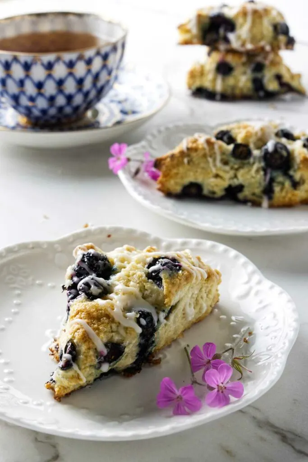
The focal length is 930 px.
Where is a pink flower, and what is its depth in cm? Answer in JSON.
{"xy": [177, 398], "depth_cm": 42.3}
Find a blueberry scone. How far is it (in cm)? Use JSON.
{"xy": [127, 310], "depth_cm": 44.6}
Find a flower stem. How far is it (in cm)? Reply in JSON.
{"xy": [191, 371], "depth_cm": 44.6}
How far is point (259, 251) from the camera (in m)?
0.566
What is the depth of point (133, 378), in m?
0.447
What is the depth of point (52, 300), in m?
0.497
